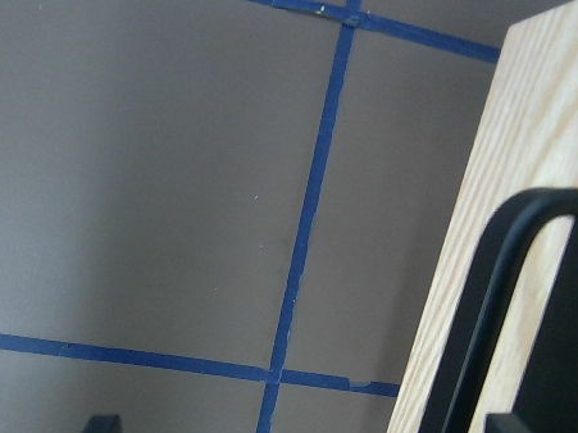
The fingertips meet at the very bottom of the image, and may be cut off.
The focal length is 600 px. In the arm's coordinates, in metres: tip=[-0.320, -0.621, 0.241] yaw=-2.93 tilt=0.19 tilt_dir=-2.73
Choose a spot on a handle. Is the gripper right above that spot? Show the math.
Handle: at (490, 317)
Going straight down, the gripper lands at: (214, 284)
Error right in the picture ~ 0.039 m
Error up in the picture ~ 0.035 m (measured in the arm's xy plane; from this camera angle, the point appears below the landing spot)
Picture right, in the arm's axes = (cos(yaw), sin(yaw)) = (cos(-2.93), sin(-2.93)) = (-0.978, -0.210)
Picture up, in the arm's axes = (-sin(yaw), cos(yaw)) = (0.210, -0.978)
Move = error right * picture right + error up * picture up = 0.039 * (-0.978, -0.210) + 0.035 * (0.210, -0.978) = (-0.031, -0.042) m
Target = tip + move = (-0.320, -0.621) + (-0.031, -0.042) = (-0.351, -0.663) m
Length of the move = sqrt((-0.031)**2 + (-0.042)**2) = 0.052 m
Lined up (within 0.02 m)? 0.052 >= 0.02, so no
